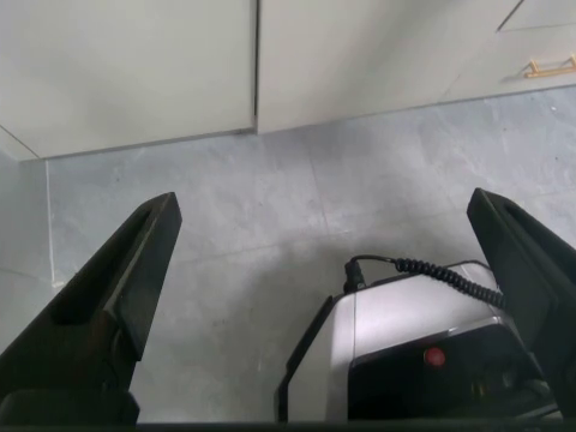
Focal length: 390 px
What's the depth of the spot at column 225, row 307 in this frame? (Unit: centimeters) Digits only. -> 78.9
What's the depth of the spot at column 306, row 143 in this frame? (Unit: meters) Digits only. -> 0.915
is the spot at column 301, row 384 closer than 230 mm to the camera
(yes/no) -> no
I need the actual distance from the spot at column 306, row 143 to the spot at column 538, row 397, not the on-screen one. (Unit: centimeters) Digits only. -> 64.9
